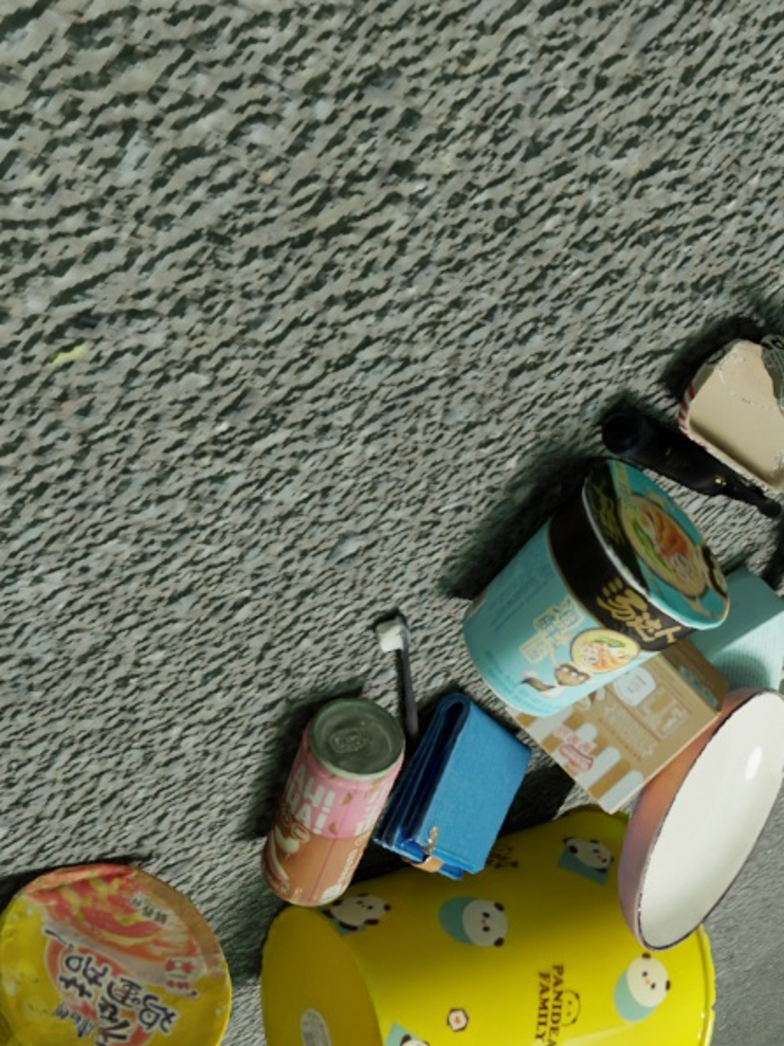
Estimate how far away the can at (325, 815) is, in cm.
95.1
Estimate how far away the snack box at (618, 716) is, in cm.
98.6
